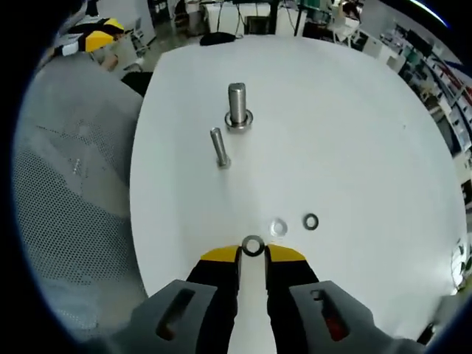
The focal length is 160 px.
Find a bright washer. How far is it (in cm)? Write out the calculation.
Position in the image: (278, 227)
Endpoints: (278, 218), (278, 237)
Size in the image = 237 − 218 = 19 px
Physical size ≈ 2.0 cm
Depth = focal length × physical size ÷ size in the image = 160 × 2.0 ÷ 19 = 16.8 cm
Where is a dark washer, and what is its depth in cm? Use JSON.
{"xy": [310, 220], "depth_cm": 16.2}
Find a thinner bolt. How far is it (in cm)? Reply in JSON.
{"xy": [218, 147], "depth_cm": 15.2}
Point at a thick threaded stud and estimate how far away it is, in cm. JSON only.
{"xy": [237, 105], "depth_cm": 16.1}
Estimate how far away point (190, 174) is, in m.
0.183
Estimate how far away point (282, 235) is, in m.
0.157
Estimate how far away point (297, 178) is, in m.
0.181
